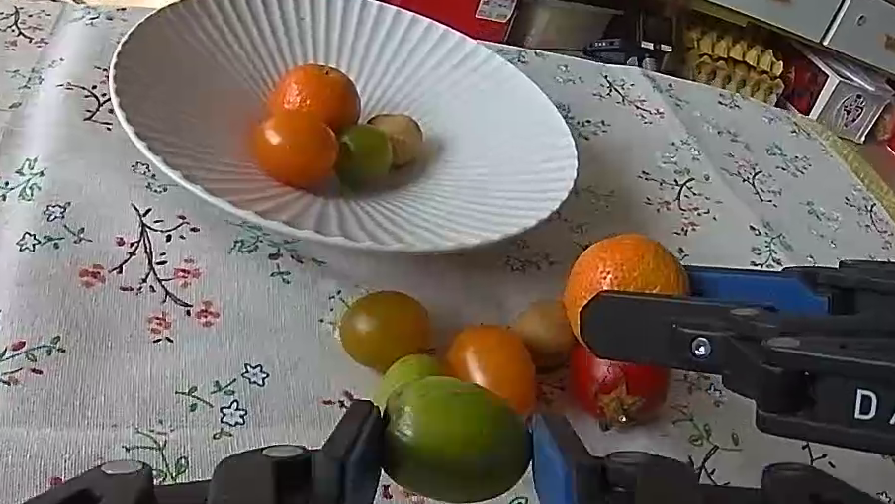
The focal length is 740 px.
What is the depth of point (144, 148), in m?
0.240
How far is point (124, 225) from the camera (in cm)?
26.3
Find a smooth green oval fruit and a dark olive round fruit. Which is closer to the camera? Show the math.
Smooth green oval fruit: at (456, 439), depth ≈ 13.8 cm
Dark olive round fruit: at (387, 329), depth ≈ 24.8 cm
Comparison: 13.8 < 24.8
Closer: smooth green oval fruit
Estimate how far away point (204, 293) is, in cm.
25.7
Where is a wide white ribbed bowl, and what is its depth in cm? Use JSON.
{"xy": [200, 69], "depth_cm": 31.7}
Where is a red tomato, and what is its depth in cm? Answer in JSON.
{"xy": [614, 386], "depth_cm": 25.3}
